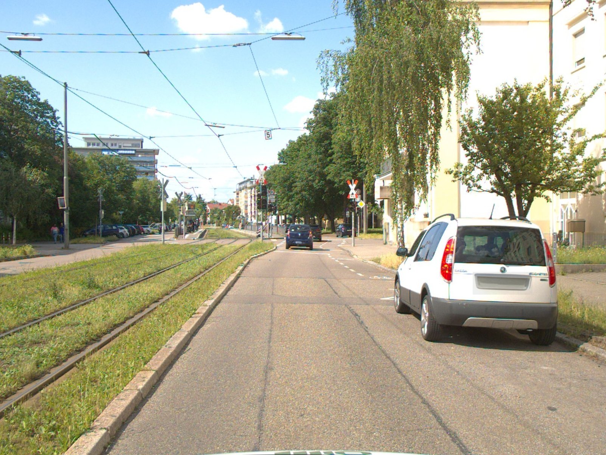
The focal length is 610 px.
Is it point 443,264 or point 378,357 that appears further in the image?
point 443,264

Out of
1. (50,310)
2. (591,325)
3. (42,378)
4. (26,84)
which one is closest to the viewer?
(42,378)

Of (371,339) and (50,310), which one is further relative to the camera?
(50,310)

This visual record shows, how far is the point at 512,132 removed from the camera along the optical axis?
23743 millimetres

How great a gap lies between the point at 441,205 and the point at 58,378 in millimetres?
26725

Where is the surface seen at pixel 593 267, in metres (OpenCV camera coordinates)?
(8.38, 1.11, 17.83)

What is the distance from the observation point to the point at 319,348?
759 centimetres

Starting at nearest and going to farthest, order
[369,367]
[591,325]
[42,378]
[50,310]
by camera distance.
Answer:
[42,378] < [369,367] < [591,325] < [50,310]

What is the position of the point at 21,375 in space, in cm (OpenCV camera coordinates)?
(-279, 139, 600)

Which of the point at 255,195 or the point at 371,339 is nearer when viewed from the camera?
the point at 371,339

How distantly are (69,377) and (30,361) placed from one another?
62cm

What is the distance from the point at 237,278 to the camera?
17.0 metres

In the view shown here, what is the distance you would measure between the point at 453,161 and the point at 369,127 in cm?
1026

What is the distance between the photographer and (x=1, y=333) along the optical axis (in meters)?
8.58

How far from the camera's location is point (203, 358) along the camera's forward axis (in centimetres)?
693

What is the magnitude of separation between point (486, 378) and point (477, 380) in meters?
0.15

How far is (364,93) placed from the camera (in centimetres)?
2033

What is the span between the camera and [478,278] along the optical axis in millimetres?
7774

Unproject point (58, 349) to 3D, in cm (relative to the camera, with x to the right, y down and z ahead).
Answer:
(-296, 140, 735)

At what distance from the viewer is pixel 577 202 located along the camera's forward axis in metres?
28.7

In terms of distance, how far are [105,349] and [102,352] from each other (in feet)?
0.80

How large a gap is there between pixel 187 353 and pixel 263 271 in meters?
12.2

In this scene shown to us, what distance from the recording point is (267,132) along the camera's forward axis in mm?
29198
